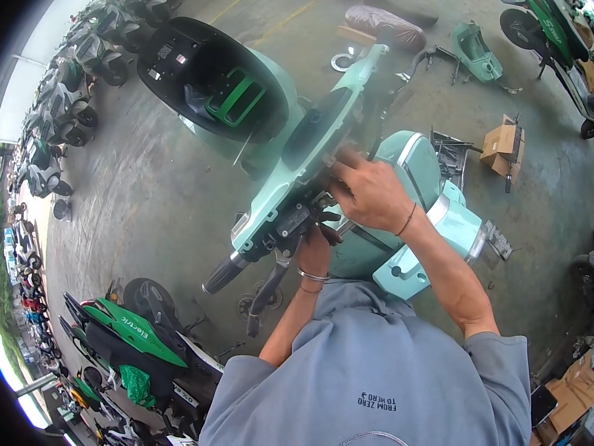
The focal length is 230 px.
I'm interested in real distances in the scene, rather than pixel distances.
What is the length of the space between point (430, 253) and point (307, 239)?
0.19 metres

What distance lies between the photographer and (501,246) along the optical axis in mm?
1135

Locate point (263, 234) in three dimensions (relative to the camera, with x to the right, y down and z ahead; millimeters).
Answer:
(-49, 17, 328)

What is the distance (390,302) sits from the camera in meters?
0.48

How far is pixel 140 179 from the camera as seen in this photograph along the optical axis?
1.65 meters

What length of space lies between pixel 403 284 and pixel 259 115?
647 millimetres

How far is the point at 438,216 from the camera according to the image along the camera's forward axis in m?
0.46

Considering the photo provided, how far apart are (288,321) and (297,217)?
20.5cm

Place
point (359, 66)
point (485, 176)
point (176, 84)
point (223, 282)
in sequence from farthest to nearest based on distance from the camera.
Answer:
point (485, 176) → point (176, 84) → point (223, 282) → point (359, 66)

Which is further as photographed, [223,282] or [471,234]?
[471,234]

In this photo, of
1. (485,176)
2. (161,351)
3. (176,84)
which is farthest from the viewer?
(485,176)

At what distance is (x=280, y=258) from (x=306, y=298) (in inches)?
3.77

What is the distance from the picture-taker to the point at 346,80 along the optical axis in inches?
11.95

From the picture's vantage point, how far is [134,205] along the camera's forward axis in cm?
168.7

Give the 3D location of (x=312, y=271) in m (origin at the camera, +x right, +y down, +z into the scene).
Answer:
(0.025, 0.080, 0.372)

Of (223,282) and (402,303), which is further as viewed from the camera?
(402,303)

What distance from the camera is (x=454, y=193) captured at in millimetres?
552

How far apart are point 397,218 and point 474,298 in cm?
19.5

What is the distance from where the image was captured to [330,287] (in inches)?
20.72

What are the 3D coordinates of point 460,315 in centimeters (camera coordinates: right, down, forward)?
(26.6, 15.7, 28.6)

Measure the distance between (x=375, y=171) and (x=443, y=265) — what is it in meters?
0.17

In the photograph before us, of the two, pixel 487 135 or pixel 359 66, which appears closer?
pixel 359 66

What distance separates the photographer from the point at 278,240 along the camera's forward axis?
33.2 centimetres
